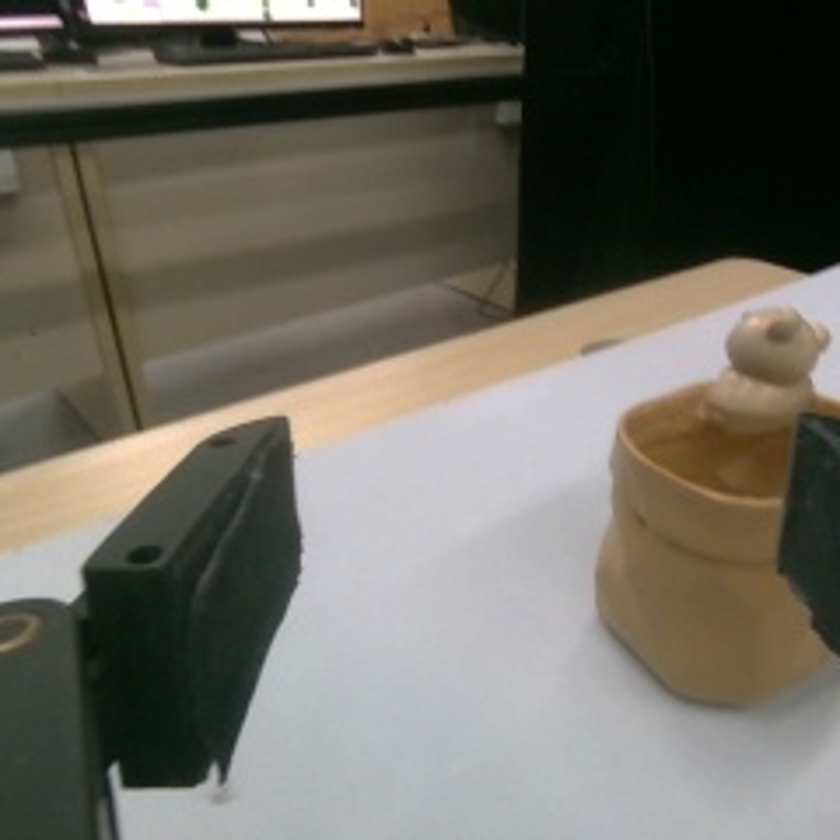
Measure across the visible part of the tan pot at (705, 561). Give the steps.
Physical span ≈ 11.9 cm
Edge pixels: (695, 702), (765, 309)
Apparent span = sqrt((765 - 695)^2 + (702 - 309)^2) = 399 px
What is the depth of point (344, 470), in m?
0.338
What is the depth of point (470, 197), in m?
1.700
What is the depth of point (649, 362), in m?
0.433
